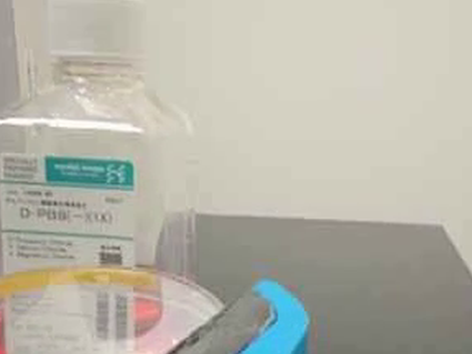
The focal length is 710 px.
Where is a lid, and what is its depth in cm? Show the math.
Position in the image: (89, 25)
Edge pixels: (47, 25), (139, 28)
Size in the image = sqrt((139 - 47)^2 + (28 - 25)^2) = 92 px
True size: about 3.6 cm
Distance = focal length * true size / size in the image = 710 * 3.6 / 92 = 27.8 cm
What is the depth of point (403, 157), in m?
1.062
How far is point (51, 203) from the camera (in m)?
0.284
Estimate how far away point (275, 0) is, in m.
1.019
